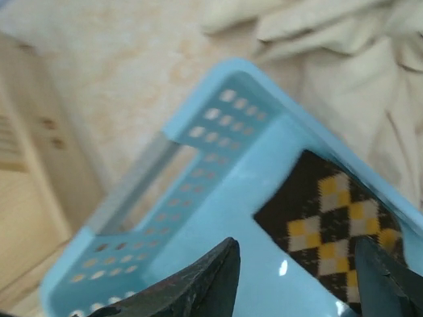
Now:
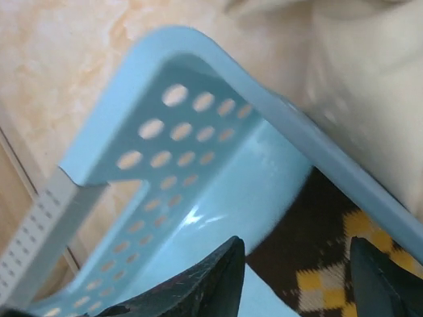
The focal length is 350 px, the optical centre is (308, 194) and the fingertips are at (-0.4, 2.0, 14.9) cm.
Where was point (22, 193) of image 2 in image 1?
[90, 181]
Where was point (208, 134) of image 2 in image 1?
[239, 126]
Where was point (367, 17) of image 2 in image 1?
[336, 62]
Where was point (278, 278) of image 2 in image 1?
[275, 229]
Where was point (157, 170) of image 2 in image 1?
[208, 144]
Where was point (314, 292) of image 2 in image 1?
[299, 237]
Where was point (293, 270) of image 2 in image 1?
[285, 222]
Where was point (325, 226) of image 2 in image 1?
[307, 189]
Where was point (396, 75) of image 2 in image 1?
[352, 93]
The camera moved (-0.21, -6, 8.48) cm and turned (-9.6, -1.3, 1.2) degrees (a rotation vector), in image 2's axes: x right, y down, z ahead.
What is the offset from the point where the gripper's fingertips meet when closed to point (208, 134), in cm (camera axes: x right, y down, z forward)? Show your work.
Match in image 1: (239, 126)
Lens distortion: small
With the camera's turn undone = (239, 126) rotated by (9.6, 1.3, -1.2) degrees = (242, 64)
Shift in y = 64 − 134 = -70 px
Pixels from centre = 64 − 194 = -130 px
Depth = (focal length × move down − pixels from centre × move ahead) ÷ shift = (350 × (-6) − (-130) × 8.48) ÷ (-70) = (-2100 − (-1102.4)) ÷ (-70) = -997.6 ÷ (-70) = 14.3 cm
Right of the camera = (x − centre x) × depth ÷ focal length = (208 − 308) × 14.3 ÷ 350 = -4.1 cm
Down from the camera = (y − centre y) × depth ÷ focal length = (134 − 194) × 14.3 ÷ 350 = -2.5 cm
Offset = (right, down, depth) − fingertips = (-4.1, -2.5, 14.3) − (-0.4, 2.0, 14.9) = (-3.7, -4.5, -0.6) cm
Would closing now pinch that exact spot? no
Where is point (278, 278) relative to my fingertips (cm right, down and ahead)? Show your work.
Match in image 1: (275, 229)
Lens distortion: small
With the camera's turn undone = (275, 229) rotated by (9.6, 1.3, -1.2) degrees = (283, 171)
Shift in y = 171 − 278 = -107 px
Pixels from centre = 171 − 194 = -23 px
Depth = (focal length × move down − pixels from centre × move ahead) ÷ shift = (350 × (-6) − (-23) × 8.48) ÷ (-107) = (-2100 − (-195.04)) ÷ (-107) = -1904.96 ÷ (-107) = 17.8 cm
Right of the camera = (x − centre x) × depth ÷ focal length = (278 − 308) × 17.8 ÷ 350 = -1.5 cm
Down from the camera = (y − centre y) × depth ÷ focal length = (278 − 194) × 17.8 ÷ 350 = 4.3 cm
Offset = (right, down, depth) − fingertips = (-1.5, 4.3, 17.8) − (-0.4, 2.0, 14.9) = (-1.1, 2.3, 2.9) cm
Would closing now pinch that exact spot? no
